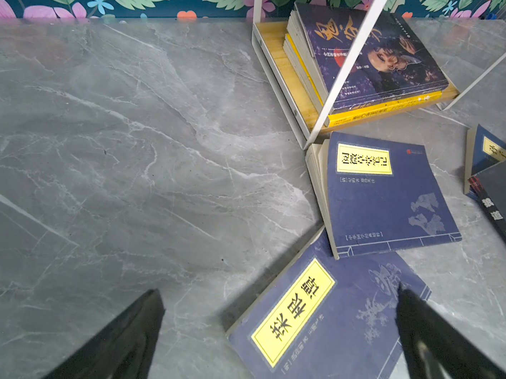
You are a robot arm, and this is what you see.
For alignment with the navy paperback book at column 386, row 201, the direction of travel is right.
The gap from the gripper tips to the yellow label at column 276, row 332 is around 14.6 cm.
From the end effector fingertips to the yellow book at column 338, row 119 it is 24.1 cm.
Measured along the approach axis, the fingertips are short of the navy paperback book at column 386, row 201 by 18.0 cm.
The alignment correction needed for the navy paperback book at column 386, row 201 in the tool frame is 13.1 cm right and 7.7 cm down.
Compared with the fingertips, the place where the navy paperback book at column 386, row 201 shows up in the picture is higher.
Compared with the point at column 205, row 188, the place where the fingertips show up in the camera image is lower.
